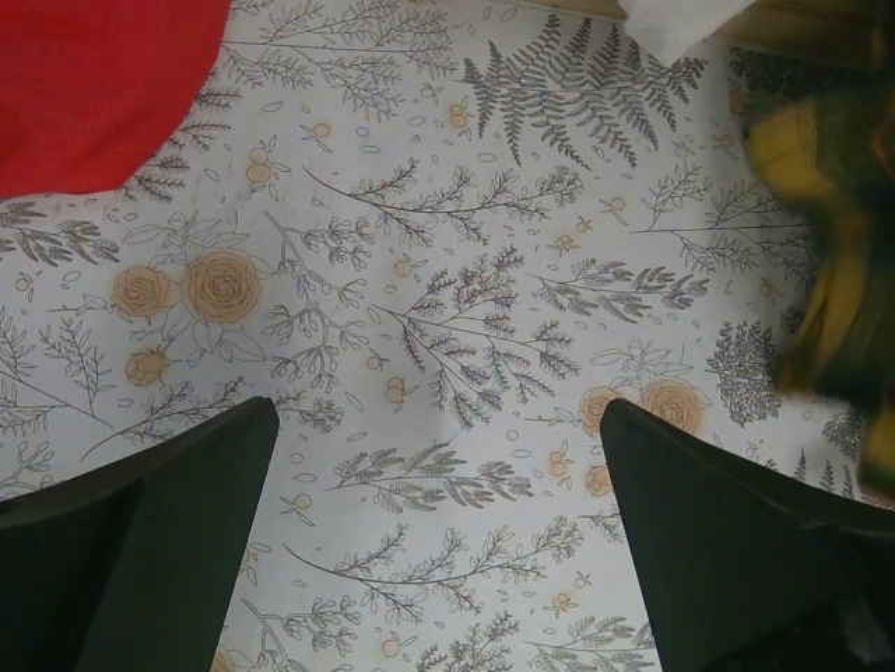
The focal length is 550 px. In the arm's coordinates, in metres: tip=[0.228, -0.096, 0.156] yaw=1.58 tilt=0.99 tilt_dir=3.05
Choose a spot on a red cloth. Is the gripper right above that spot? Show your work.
Red cloth: pixel (101, 76)
Going straight down, the gripper lands at: (399, 407)
Offset right in the image ≈ -0.149 m
Offset up in the image ≈ 0.158 m
Image right, in the arm's axes = (cos(yaw), sin(yaw)) = (cos(1.58), sin(1.58)) = (-0.009, 1.000)
Image up, in the arm's axes = (-sin(yaw), cos(yaw)) = (-1.000, -0.009)
Move = offset right × image right + offset up × image up = -0.149 × (-0.009, 1.000) + 0.158 × (-1.000, -0.009) = (-0.157, -0.150) m
Target = tip + move = (0.228, -0.096) + (-0.157, -0.150) = (0.071, -0.246) m
Distance to move = √((-0.157)² + (-0.150)²) = 0.217 m
Lined up (within 0.02 m)? 0.217 ≥ 0.02, so no
